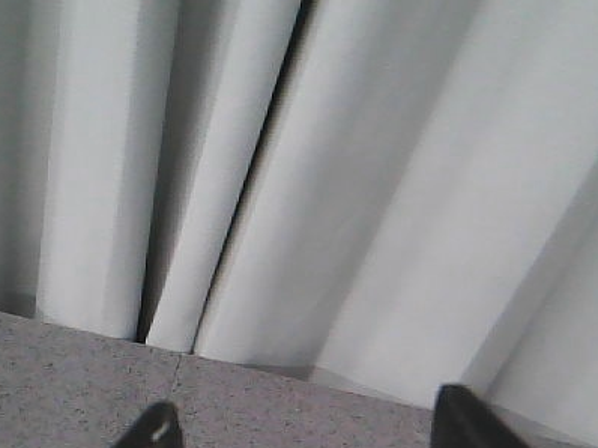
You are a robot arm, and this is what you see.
So how far away from us is point <474, 136> in this picture in centimetres? A rough figure will do. Reply in plain English.

The camera sees point <474, 136> at a depth of 55 centimeters.

From the camera, how far is point <229, 363> in centimetres? A rough figure will do. Reply in plain English.

Point <229, 363> has a depth from the camera of 66 centimeters.

what's the real distance point <313, 143> to point <410, 98>
Report lengths in centimetres. A rough figure will do. Reply in plain English.

The actual distance between point <313, 143> and point <410, 98> is close to 8 centimeters.

I want to know how far point <410, 98> is from the camera. Report lengths in centimetres. A rough figure will do. Reply in plain English.

From where the picture was taken, point <410, 98> is about 54 centimeters away.

distance from camera to point <469, 323> in centimetres? A rough figure will do. Reply in plain English.

Measured from the camera, point <469, 323> is 62 centimeters away.

Going by depth from the camera, is point <374, 402> the nearer one relative to point <313, 143>? Reply YES or NO.

NO

How far is point <382, 209> from me, looking through this camera in centimetres? A rough figure will do. Reply in plain English.

Along the camera's viewing axis, point <382, 209> is 61 centimeters out.

